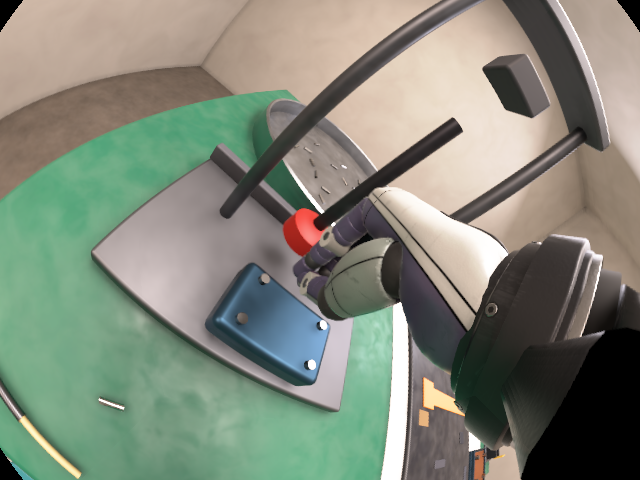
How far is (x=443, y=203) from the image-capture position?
7.498ft

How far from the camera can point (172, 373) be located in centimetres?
14.9

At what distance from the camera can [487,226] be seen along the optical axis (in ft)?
7.546

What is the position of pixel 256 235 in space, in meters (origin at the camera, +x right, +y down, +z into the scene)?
(-0.081, -0.006, 0.284)

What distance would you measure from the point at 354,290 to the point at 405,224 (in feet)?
0.108

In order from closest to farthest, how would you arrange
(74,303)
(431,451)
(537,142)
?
(74,303) → (431,451) → (537,142)

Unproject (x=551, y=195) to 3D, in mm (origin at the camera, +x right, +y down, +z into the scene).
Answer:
(2887, -555, 1786)

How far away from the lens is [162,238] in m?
0.188

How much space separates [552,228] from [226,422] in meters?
3.802

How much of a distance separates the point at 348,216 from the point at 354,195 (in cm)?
7.8

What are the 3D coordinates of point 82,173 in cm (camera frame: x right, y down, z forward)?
(-26.1, -7.3, 14.7)

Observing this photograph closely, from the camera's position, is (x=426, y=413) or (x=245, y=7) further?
(x=245, y=7)

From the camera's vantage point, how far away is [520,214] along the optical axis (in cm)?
207.5

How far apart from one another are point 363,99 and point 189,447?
2325mm

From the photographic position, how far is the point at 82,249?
13.0cm

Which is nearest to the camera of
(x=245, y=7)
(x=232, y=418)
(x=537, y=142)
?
(x=232, y=418)

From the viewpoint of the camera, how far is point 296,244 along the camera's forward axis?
23.8 cm

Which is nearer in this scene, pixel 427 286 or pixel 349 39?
pixel 427 286

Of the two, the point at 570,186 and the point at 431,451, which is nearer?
the point at 431,451

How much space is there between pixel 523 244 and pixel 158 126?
3664 mm

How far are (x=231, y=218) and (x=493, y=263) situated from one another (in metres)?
0.268

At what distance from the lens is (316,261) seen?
6.27 inches

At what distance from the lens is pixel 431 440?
314 mm
